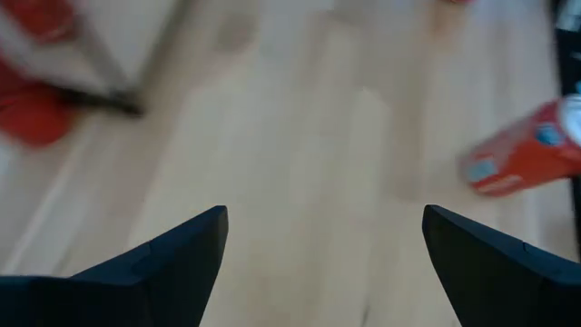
Sideways adjustment for the can at (x=529, y=155), in millimetres? Reply in plain English. -> Close to 198 mm right.
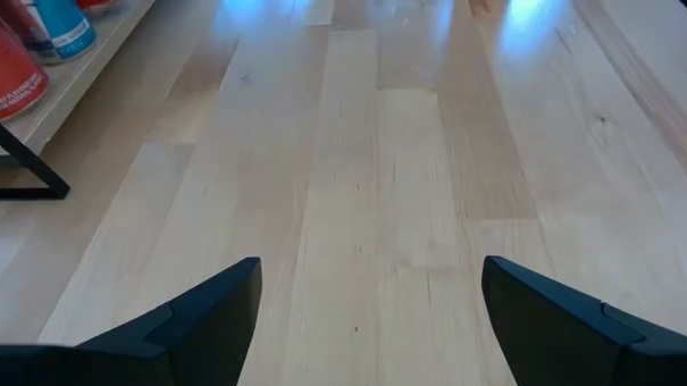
Sideways adjustment for the can at (x=6, y=78), in millimetres? Reply in plain English. -> Close to 218 mm left.
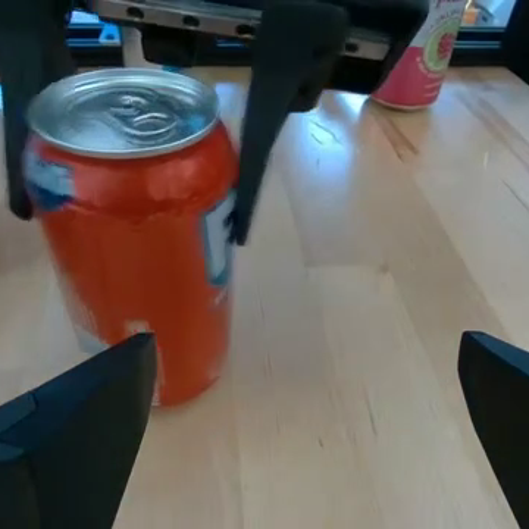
Sideways adjustment for the silver-lidded can at (x=122, y=112), in millimetres? Reply in plain English. -> Close to 49 mm left.
